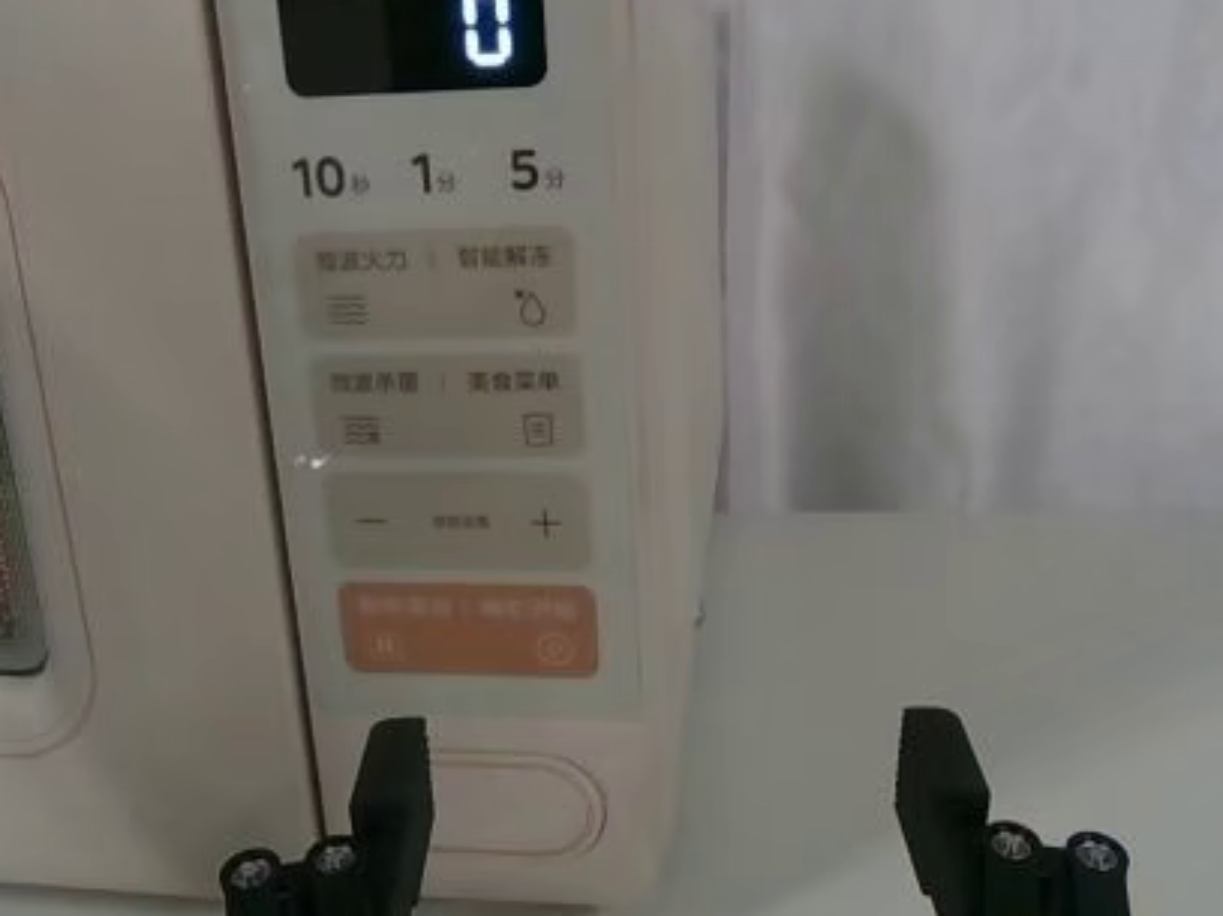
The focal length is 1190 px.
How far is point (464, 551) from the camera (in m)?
0.256
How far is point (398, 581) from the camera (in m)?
0.260
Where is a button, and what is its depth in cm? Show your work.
Position in the image: (392, 521)
Endpoints: (329, 521), (587, 521)
Size in the image = 587 − 329 = 258 px
Actual size ≈ 5.7 cm
Distance from the camera = focal length × actual size / size in the image = 1190 × 5.7 / 258 = 26.3 cm
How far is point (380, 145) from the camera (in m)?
0.232
